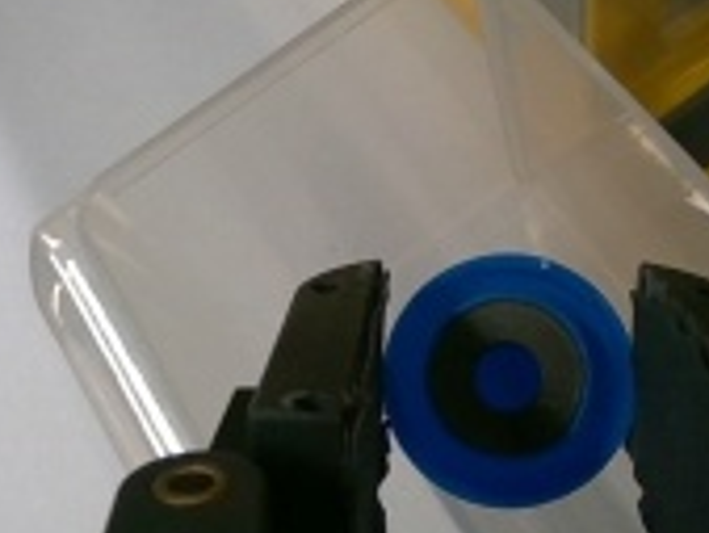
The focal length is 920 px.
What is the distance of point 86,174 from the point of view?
0.257 metres

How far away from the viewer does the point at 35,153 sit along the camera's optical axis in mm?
265

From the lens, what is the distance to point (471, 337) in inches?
3.69

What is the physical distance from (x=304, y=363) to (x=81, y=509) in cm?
16.1

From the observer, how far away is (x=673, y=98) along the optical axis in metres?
0.197

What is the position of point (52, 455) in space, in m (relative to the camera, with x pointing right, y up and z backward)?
(-0.074, -0.046, -0.229)

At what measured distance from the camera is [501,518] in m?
0.197

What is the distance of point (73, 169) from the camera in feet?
0.849

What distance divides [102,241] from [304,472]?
0.070m

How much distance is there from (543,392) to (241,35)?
7.63 inches

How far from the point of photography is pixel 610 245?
0.645 feet

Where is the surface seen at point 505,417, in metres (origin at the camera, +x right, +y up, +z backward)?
(0.015, -0.015, -0.091)

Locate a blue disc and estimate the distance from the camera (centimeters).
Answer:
[509, 379], 9.2 centimeters

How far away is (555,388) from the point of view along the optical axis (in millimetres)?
91
